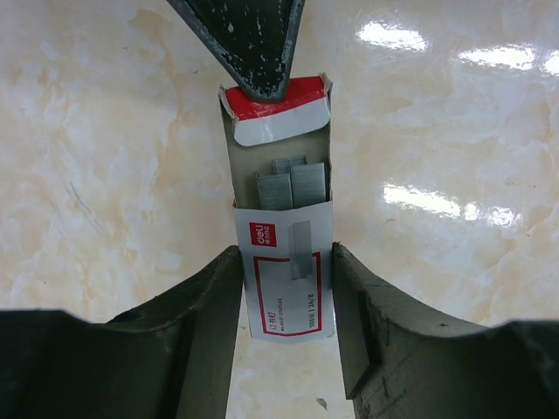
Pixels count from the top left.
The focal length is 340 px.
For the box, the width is 3.6 cm.
